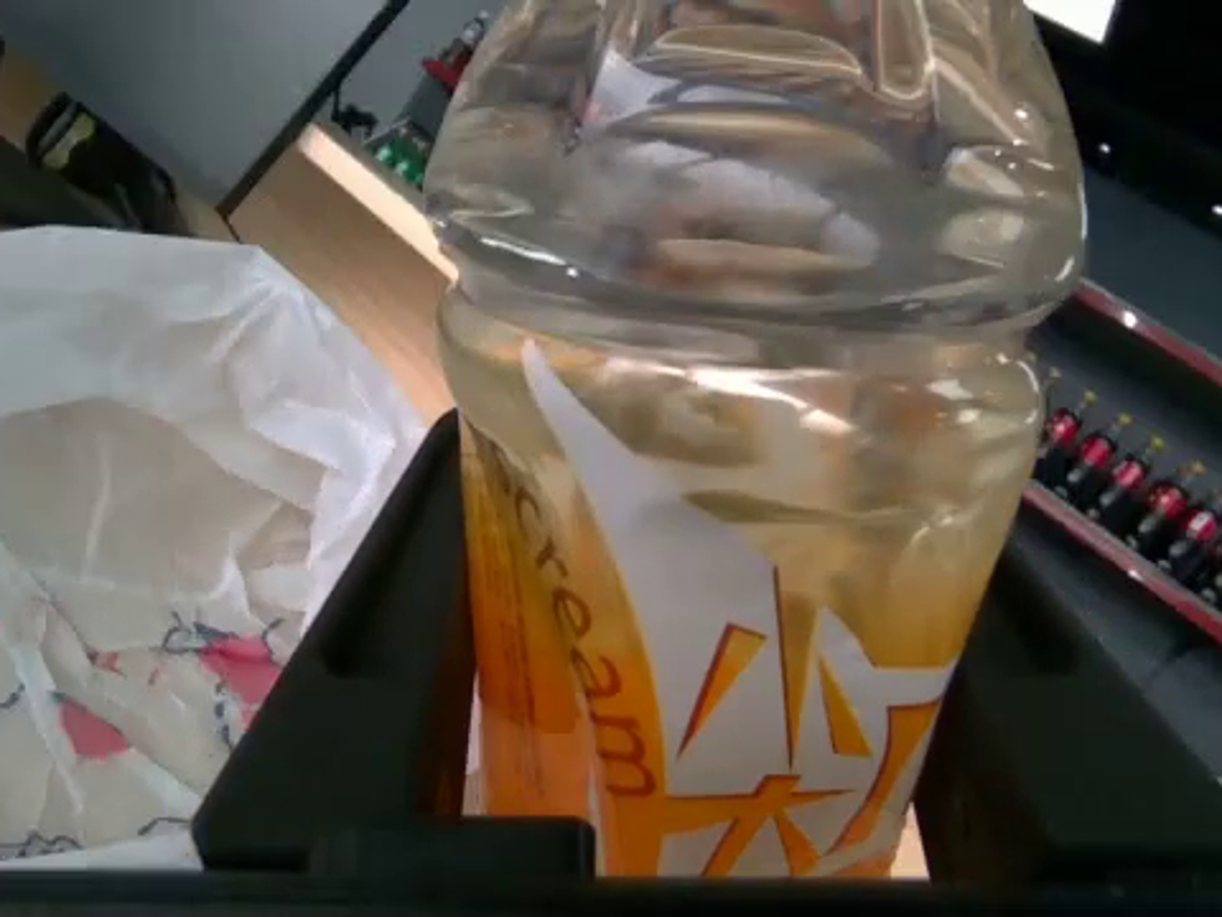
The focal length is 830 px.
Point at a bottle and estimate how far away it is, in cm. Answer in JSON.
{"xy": [1167, 497], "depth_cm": 165.7}
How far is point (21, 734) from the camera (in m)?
0.256
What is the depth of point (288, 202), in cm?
62.9
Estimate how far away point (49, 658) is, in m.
0.286
